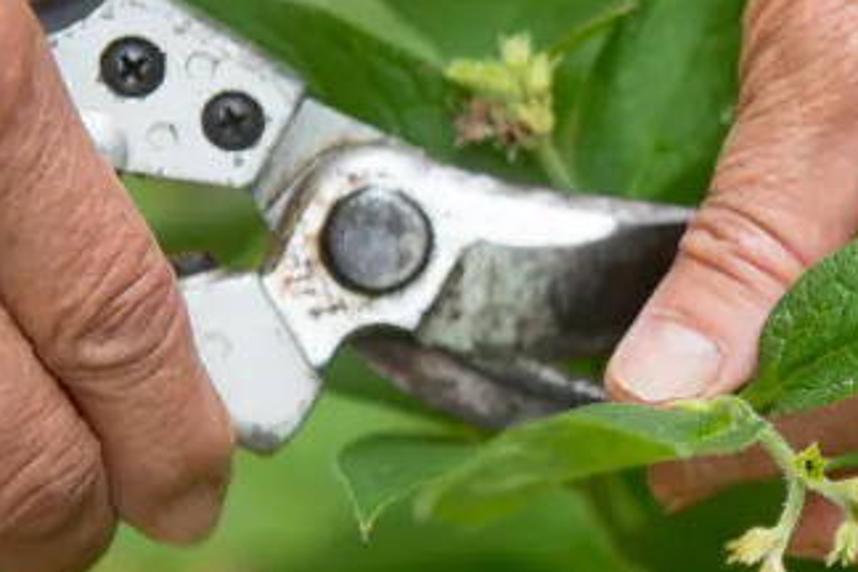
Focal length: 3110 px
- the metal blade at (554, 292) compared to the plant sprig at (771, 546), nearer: plant sprig
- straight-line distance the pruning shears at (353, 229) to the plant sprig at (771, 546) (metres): 0.114
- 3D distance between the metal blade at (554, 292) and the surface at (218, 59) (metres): 0.071
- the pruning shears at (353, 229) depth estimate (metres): 0.538
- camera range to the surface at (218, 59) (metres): 0.541
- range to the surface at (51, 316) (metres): 0.506
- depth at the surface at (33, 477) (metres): 0.518
